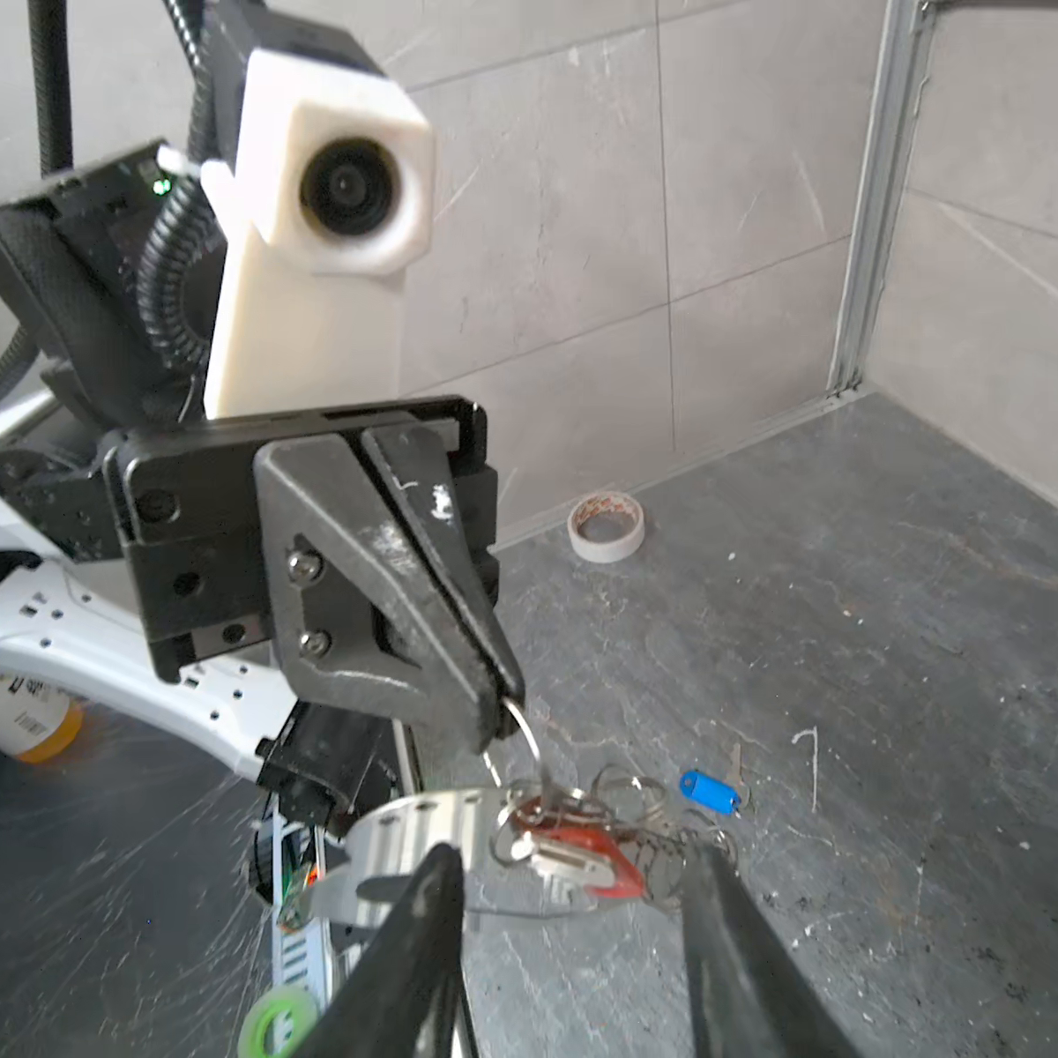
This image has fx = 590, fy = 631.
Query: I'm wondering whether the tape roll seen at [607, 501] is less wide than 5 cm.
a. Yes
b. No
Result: b.
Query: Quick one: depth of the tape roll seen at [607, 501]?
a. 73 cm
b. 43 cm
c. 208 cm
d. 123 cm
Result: a.
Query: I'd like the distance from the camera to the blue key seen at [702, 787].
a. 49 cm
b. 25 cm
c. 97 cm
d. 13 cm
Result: a.
